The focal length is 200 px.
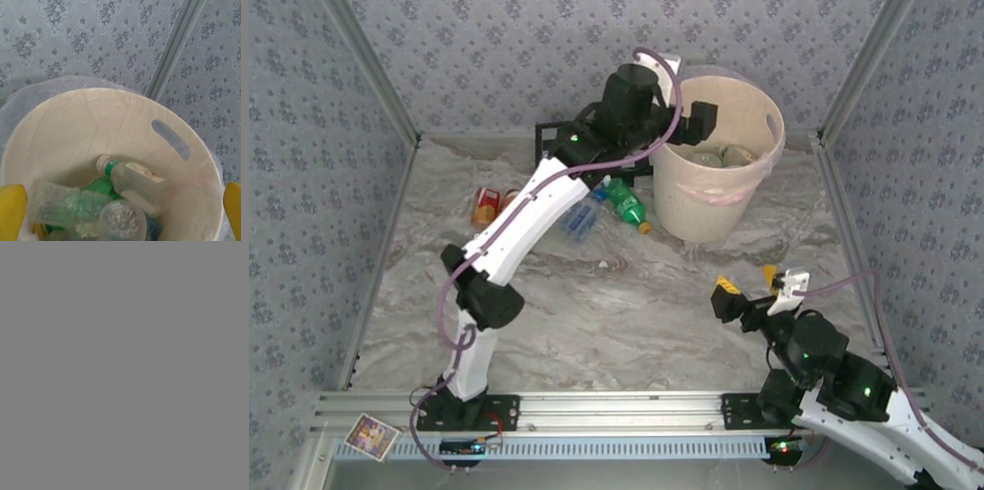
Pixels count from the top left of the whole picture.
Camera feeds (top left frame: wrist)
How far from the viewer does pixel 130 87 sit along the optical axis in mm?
659

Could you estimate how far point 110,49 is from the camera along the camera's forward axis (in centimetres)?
50.1

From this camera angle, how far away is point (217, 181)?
24.7 cm

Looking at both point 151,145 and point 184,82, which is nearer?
point 151,145

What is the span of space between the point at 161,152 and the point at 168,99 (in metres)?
0.394

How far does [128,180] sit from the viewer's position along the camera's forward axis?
1.183 feet

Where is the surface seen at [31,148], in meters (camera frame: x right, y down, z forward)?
(-0.117, 0.037, 0.261)

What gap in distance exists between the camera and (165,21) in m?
0.542

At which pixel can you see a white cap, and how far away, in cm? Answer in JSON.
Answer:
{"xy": [102, 161], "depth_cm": 40.8}

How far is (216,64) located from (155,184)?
1.295 ft

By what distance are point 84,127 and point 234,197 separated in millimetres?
289

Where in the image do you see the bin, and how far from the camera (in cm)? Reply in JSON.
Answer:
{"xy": [84, 115], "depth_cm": 33.6}

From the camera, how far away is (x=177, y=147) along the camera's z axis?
320mm

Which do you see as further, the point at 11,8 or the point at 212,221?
the point at 11,8

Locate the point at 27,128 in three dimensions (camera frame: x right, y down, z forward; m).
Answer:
(-0.115, 0.010, 0.242)

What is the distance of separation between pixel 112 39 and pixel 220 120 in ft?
1.251

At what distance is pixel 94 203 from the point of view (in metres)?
0.319

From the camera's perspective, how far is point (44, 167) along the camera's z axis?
12.14 inches
